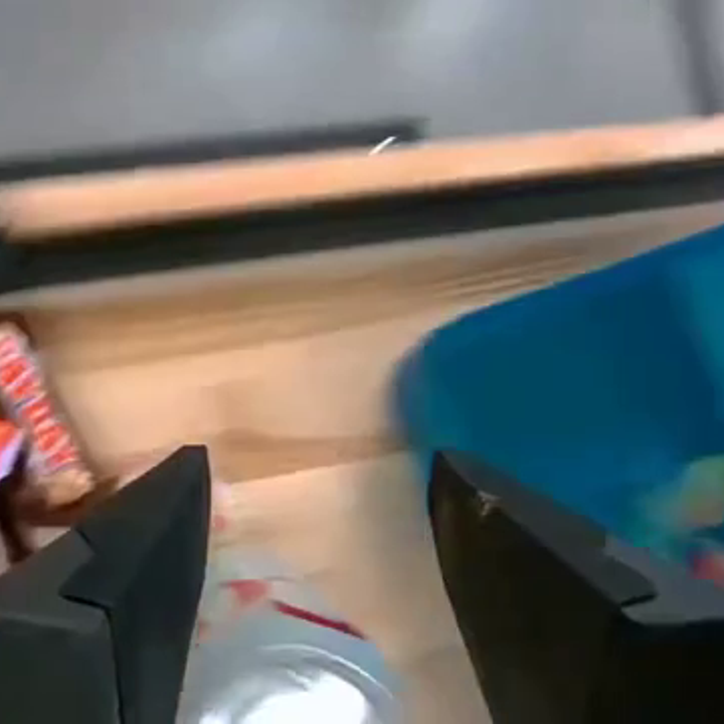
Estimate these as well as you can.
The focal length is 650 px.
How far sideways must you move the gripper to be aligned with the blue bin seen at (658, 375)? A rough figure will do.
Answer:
Something like 182 mm right.
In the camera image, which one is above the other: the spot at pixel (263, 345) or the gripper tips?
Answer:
In the camera image, the spot at pixel (263, 345) is above the gripper tips.
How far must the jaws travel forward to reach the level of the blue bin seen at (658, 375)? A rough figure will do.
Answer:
Estimated 203 mm.
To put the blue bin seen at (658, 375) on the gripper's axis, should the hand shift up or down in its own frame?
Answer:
You'd move down.
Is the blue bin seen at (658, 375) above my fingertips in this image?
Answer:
Yes.
